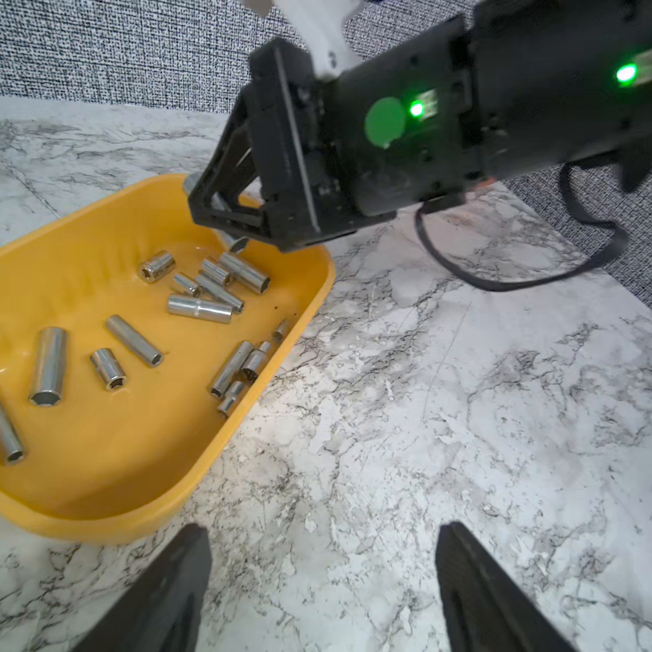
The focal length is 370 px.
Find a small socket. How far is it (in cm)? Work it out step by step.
Pixel: (108, 368)
Opposite edges: (98, 349), (119, 389)
Size in pixels = √((119 − 98)² + (389 − 349)²) = 45 px
Physical size ≈ 2.7 cm
Depth = focal length × physical size / size in pixels = 370 × 2.7 / 45 = 22.2 cm
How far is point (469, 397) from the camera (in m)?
0.314
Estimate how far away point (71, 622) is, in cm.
16.3
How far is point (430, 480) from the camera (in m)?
0.256
